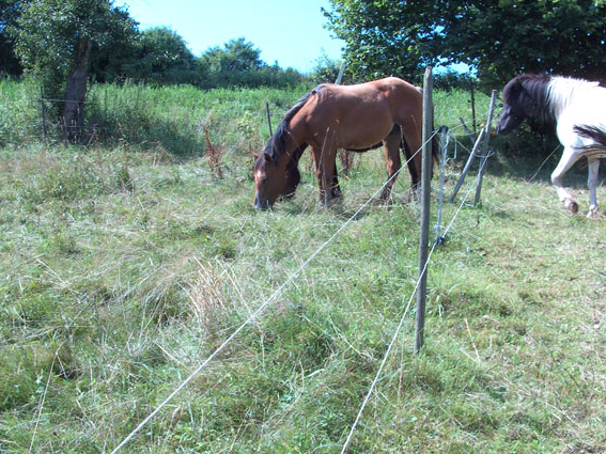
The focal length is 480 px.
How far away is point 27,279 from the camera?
390 centimetres

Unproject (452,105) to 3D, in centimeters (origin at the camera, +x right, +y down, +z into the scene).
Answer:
(398, -325, 1244)

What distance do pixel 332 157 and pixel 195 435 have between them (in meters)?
4.32

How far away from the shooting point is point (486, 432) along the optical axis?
2.48 meters

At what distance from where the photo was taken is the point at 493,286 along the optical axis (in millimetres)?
3848

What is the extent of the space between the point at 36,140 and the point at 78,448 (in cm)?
874

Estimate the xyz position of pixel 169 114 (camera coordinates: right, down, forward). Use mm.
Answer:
(-3186, -2688, 11276)

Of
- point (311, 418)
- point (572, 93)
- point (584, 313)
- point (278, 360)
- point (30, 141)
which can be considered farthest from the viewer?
point (30, 141)

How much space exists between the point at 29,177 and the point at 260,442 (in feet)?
20.1

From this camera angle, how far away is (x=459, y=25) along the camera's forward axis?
8625mm

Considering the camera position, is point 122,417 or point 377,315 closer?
point 122,417

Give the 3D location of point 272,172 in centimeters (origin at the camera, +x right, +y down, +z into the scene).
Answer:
(-39, -70, 605)

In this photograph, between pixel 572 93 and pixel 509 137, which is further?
pixel 509 137

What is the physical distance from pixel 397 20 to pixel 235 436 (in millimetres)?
8774

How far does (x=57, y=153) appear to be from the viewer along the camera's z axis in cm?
854

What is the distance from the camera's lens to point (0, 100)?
10580 millimetres

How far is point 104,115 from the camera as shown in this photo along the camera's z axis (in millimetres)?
10566

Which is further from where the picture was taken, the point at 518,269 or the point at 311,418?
the point at 518,269

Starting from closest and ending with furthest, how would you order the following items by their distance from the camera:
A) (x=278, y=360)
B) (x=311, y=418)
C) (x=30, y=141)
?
1. (x=311, y=418)
2. (x=278, y=360)
3. (x=30, y=141)

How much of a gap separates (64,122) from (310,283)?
8.28 meters

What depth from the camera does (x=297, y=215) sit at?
5.75m

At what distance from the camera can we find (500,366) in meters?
2.95

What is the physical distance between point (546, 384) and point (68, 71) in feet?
35.2
